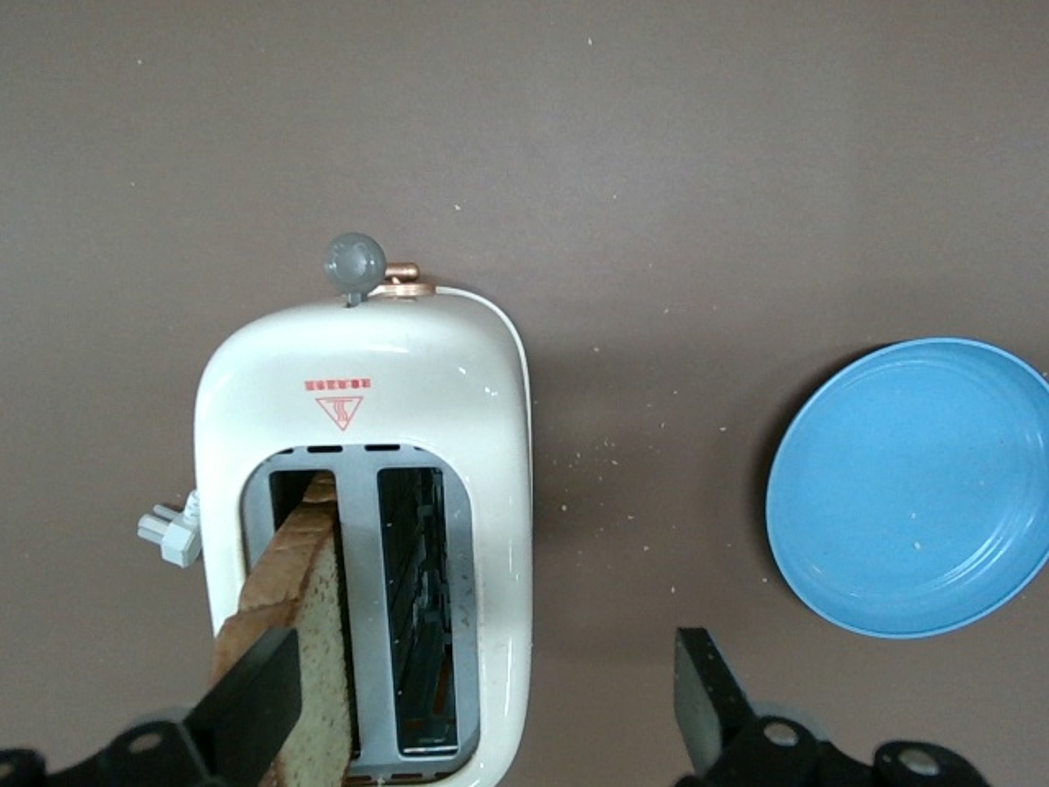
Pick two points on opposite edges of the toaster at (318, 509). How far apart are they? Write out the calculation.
Real span ≈ 12.9 cm
Opposite edges: (199, 509), (530, 509)
Span in the image = 530 − 199 = 331 px
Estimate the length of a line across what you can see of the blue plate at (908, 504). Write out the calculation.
Real span ≈ 19.6 cm
Opposite edges: (908, 341), (908, 636)
Span in the image = 636 − 341 = 295 px
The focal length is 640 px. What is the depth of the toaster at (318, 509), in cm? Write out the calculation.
Distance = focal length × real span / span in the image = 640 × 12.9 / 331 = 24.9 cm
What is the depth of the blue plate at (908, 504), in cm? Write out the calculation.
Distance = focal length × real span / span in the image = 640 × 19.6 / 295 = 42.5 cm
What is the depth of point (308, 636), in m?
0.216
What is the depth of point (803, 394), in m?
0.405
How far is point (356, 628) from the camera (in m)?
0.257
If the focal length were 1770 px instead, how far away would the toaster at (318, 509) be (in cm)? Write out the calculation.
Distance = focal length × real span / span in the image = 1770 × 12.9 / 331 = 69.0 cm
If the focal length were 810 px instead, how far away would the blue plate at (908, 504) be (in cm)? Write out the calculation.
Distance = focal length × real span / span in the image = 810 × 19.6 / 295 = 53.8 cm
